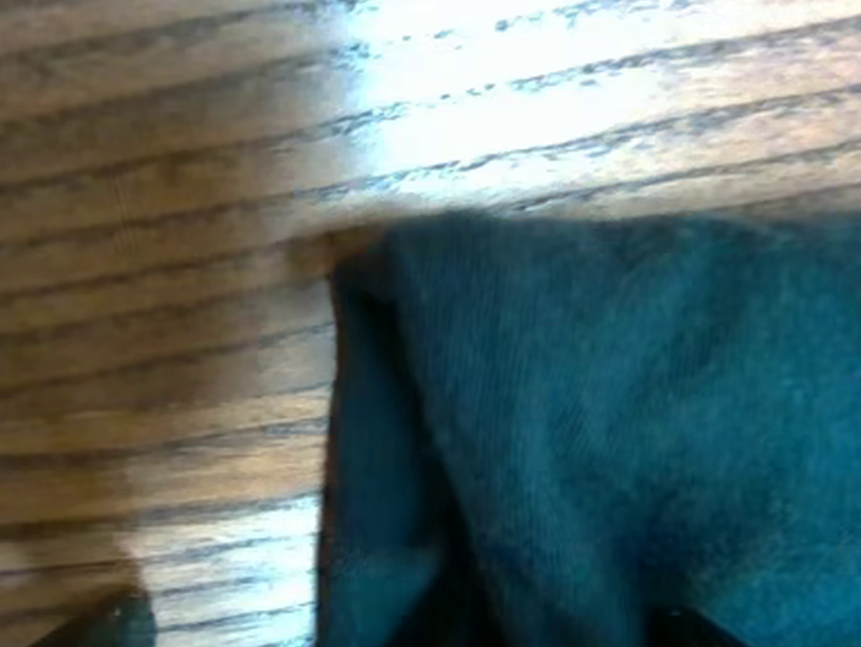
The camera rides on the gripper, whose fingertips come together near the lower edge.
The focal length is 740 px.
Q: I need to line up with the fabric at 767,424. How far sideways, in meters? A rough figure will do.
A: Just about 0.05 m to the right.
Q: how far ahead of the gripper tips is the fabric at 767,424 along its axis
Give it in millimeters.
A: 11 mm.
